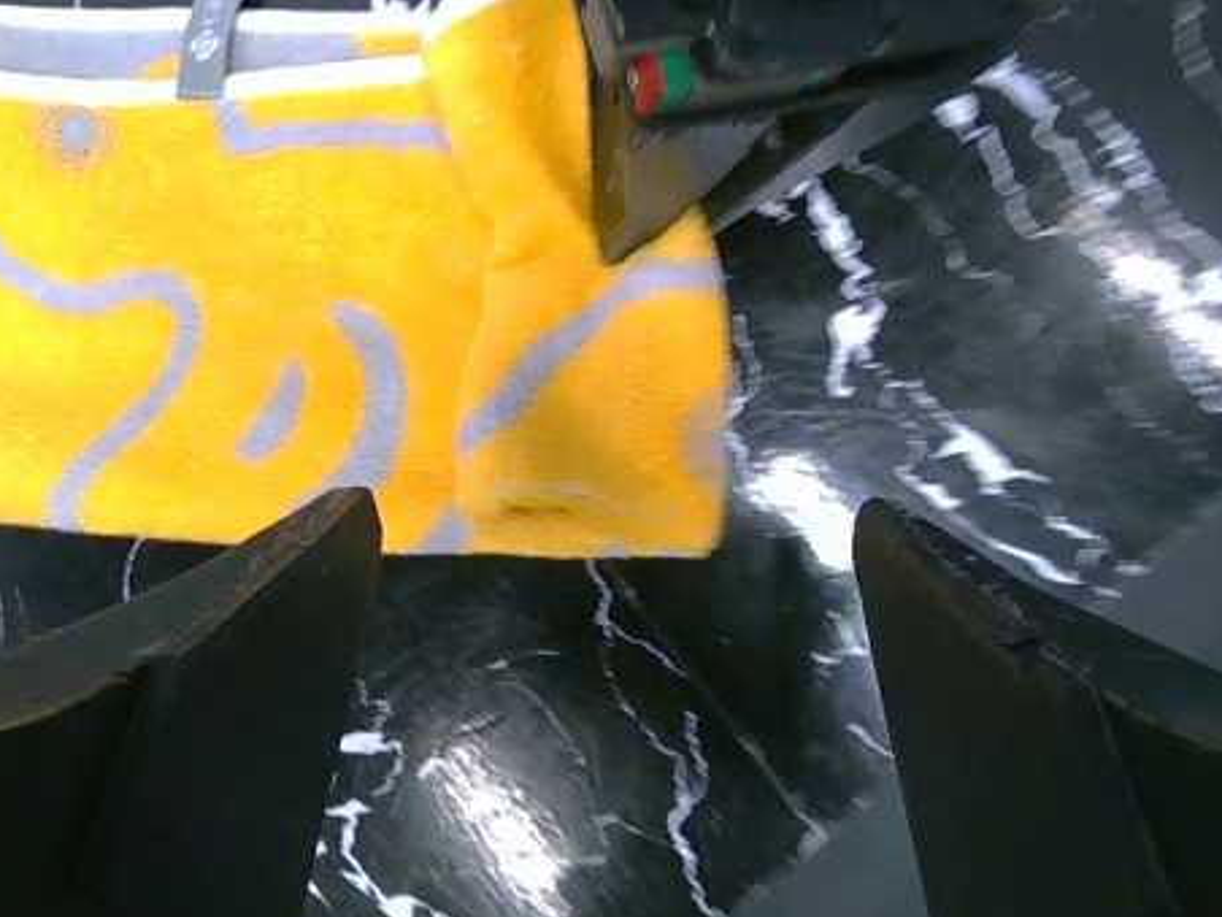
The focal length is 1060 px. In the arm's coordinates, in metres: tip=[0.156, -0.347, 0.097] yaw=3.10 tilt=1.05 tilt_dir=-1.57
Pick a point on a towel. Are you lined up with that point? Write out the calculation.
Towel: at (68, 298)
Where the gripper would land if lowered straight down: (645, 551)
Error right in the image ≈ -0.136 m
Error up in the image ≈ 0.057 m
Image right, in the arm's axes = (cos(yaw), sin(yaw)) = (cos(3.10), sin(3.10)) = (-0.999, 0.042)
Image up, in the arm's axes = (-sin(yaw), cos(yaw)) = (-0.042, -0.999)
Move = error right × image right + error up × image up = -0.136 × (-0.999, 0.042) + 0.057 × (-0.042, -0.999) = (0.133, -0.063) m
New position = tip + move = (0.156, -0.347) + (0.133, -0.063) = (0.289, -0.410) m
Length of the move = √(0.133² + (-0.063)²) = 0.147 m
Lined up (within 0.02 m)? 0.147 ≥ 0.02, so no
